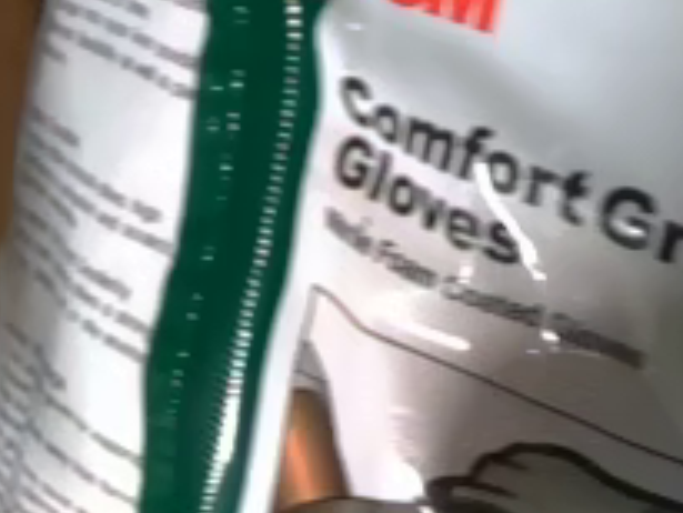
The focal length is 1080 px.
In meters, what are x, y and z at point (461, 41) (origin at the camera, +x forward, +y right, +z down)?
(0.103, 0.012, -0.021)

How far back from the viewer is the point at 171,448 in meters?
0.14

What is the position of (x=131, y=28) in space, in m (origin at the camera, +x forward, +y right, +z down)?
(0.140, -0.024, -0.028)

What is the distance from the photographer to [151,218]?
14.0 cm

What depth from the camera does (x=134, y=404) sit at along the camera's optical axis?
14.7cm

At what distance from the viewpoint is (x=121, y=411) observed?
149 millimetres

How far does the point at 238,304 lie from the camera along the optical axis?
0.426 feet

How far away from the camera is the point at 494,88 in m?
0.10

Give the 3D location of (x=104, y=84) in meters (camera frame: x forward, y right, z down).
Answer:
(0.146, -0.028, -0.022)

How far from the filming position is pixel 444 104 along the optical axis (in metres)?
0.10

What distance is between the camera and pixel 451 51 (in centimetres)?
10.4

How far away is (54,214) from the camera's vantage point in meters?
0.16
